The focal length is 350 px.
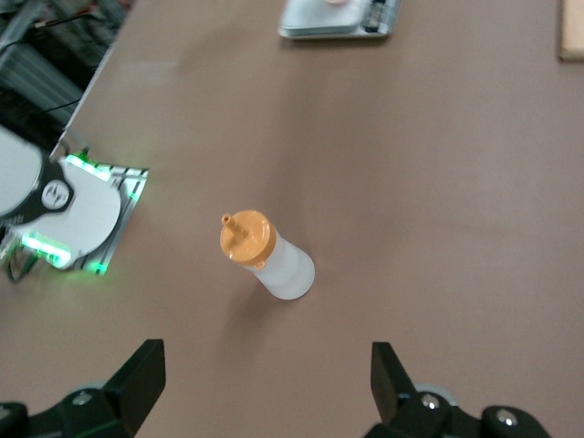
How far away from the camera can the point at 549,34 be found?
0.512 m

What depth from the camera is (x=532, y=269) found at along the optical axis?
403 mm

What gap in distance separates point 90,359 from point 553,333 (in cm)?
60.4

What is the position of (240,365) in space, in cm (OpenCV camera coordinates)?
(-6.9, 18.7, 45.5)

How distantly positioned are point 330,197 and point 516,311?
10.46 inches

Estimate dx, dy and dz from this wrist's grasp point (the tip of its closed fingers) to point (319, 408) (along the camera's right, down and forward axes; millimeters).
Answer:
(41, 160, 246)

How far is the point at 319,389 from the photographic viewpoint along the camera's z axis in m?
0.418

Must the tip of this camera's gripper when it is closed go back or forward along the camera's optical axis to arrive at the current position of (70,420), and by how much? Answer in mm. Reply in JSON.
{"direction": "back", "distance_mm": 68}

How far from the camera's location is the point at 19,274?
62.4cm

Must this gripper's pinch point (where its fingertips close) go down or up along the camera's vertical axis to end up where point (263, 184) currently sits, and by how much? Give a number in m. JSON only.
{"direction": "up", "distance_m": 0.116}

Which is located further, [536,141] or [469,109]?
[469,109]

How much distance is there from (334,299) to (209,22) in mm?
647

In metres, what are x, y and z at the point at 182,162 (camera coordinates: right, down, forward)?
(-0.197, -0.101, 0.618)

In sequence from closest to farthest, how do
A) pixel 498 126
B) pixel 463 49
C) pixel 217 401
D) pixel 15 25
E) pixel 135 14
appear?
pixel 217 401 < pixel 498 126 < pixel 463 49 < pixel 135 14 < pixel 15 25

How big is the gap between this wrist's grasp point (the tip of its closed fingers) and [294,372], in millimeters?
298

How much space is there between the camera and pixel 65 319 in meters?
0.561

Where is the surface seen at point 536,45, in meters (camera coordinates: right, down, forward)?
(0.354, -0.257, 0.512)

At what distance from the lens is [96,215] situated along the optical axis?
0.571 metres

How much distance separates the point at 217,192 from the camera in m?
0.572

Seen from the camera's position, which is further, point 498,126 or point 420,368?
point 498,126

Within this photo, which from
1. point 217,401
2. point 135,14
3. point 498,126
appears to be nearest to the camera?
point 217,401

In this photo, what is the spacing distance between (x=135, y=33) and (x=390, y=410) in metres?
0.947

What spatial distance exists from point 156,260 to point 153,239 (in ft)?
0.125

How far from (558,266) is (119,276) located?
0.606 m

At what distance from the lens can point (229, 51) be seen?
0.696m

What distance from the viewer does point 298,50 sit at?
643 mm

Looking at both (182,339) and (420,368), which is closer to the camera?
(420,368)
